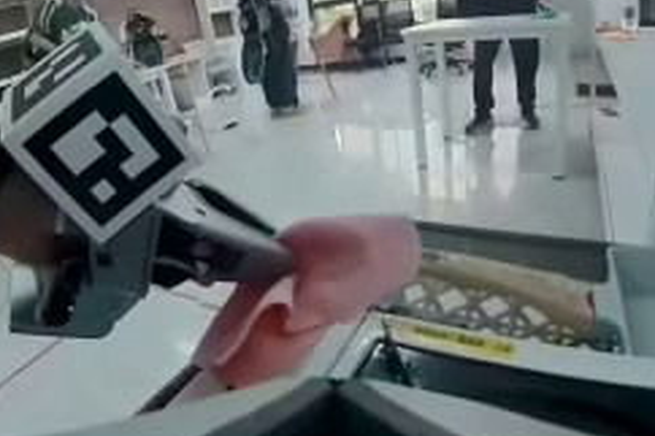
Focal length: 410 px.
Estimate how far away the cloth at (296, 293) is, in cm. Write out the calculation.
True size ≈ 16.2 cm
Opposite edges: (203, 365), (397, 218)
Size in pixels = sqrt((397 - 203)^2 + (365 - 218)^2) = 243 px
Depth = focal length * true size / size in pixels = 410 * 16.2 / 243 = 27.3 cm
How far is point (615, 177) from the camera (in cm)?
147.2
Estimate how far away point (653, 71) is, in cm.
115.0
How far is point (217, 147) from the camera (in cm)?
331.9
